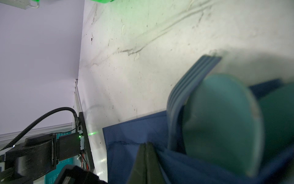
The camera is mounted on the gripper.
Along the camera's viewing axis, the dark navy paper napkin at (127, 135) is 0.127 metres out.
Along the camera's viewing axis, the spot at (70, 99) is 0.569 metres out.
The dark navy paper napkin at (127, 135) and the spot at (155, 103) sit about 0.060 metres from each other.
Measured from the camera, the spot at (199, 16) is 0.065 metres away.
